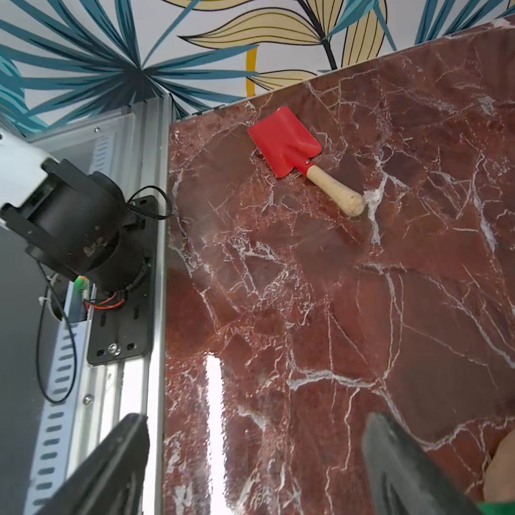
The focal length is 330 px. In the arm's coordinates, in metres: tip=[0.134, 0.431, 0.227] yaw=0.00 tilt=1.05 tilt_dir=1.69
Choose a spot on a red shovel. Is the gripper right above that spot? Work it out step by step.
Red shovel: pixel (284, 139)
Going straight down, the gripper lands at: (309, 454)
Gap right in the picture ≈ -0.004 m
Gap up in the picture ≈ 0.330 m
Picture right, in the arm's axes = (cos(yaw), sin(yaw)) = (cos(0.00), sin(0.00)) = (1.000, 0.000)
Picture up, in the arm's axes = (-sin(yaw), cos(yaw)) = (0.000, 1.000)
Move = gap right × picture right + gap up × picture up = -0.004 × (1.000, 0.000) + 0.330 × (0.000, 1.000) = (-0.004, 0.330) m
Target = tip + move = (0.134, 0.431) + (-0.004, 0.330) = (0.130, 0.761) m
Length of the move = √((-0.004)² + 0.330²) = 0.330 m
Lined up (within 0.02 m)? 0.330 ≥ 0.02, so no
